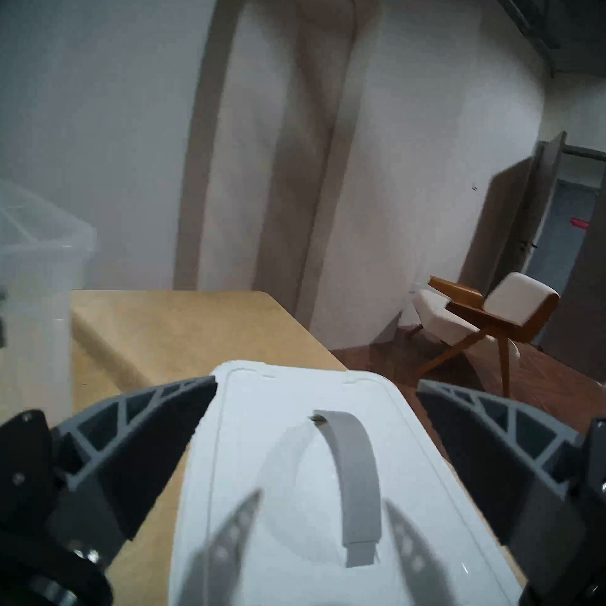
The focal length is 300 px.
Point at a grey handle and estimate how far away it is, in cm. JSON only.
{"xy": [354, 475], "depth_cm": 18.1}
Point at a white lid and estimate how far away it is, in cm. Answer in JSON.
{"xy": [302, 497], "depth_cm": 19.7}
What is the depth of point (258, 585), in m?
0.138
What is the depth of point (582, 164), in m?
3.718
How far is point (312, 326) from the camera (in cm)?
183.8
